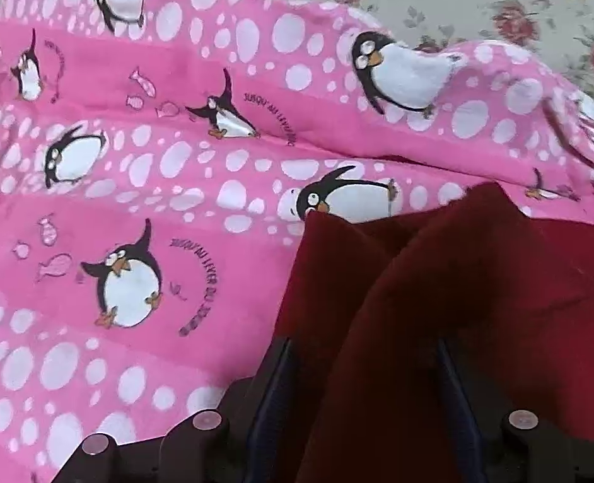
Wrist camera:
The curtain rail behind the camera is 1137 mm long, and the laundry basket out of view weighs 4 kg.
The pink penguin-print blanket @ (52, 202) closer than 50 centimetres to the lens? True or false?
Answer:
true
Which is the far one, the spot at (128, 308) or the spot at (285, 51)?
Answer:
the spot at (285, 51)
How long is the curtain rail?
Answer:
The curtain rail is 1137 mm long.
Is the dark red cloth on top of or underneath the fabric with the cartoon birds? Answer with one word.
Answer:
Top
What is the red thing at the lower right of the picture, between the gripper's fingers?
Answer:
It is a piece of dark red cloth.
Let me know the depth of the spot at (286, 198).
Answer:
20.5 centimetres
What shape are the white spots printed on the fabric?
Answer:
The white spots are round or oval.
